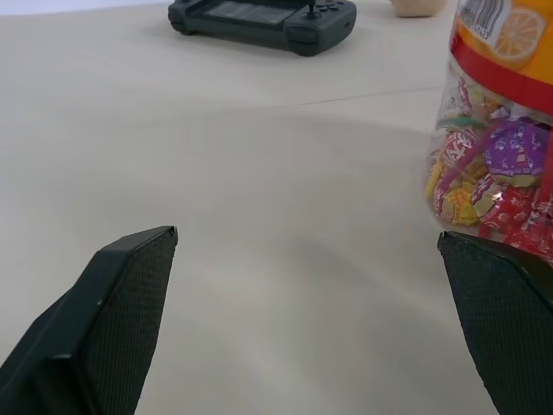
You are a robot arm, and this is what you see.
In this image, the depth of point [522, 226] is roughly 14.9cm.
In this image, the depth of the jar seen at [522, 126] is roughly 13.8cm.
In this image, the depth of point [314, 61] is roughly 37.3cm.
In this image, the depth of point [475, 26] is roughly 14.5cm.
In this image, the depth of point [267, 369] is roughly 13.6cm.
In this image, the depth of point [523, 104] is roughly 13.3cm.
